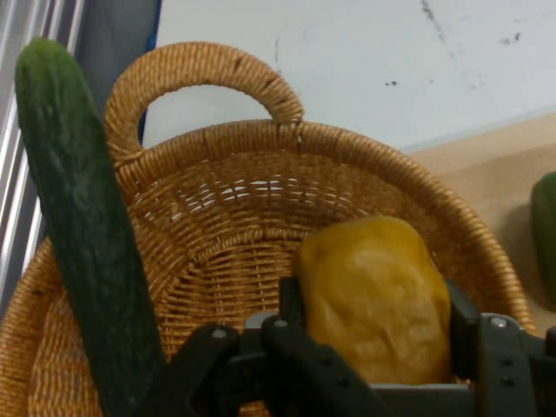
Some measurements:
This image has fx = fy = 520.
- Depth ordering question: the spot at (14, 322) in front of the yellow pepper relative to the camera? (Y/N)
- N
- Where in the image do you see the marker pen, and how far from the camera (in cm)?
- I can't find the marker pen in this picture.
